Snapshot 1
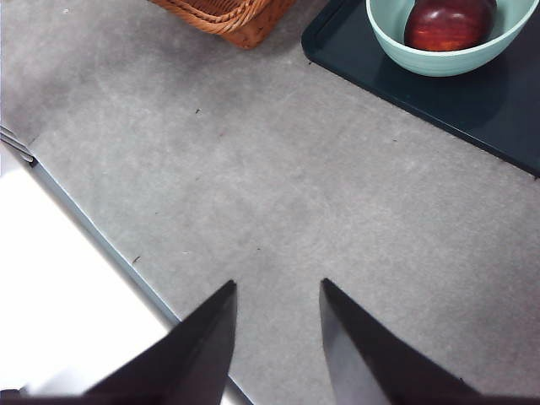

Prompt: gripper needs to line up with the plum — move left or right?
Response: right

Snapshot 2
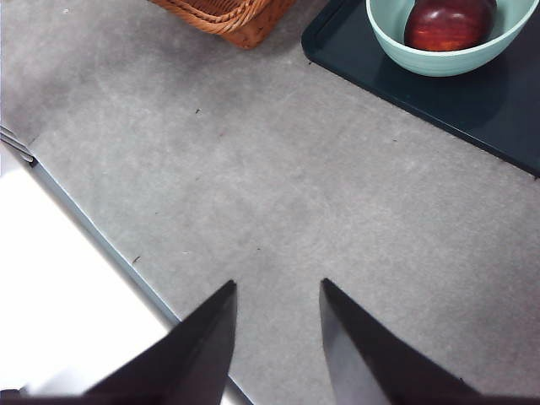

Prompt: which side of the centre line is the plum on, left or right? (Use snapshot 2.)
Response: right

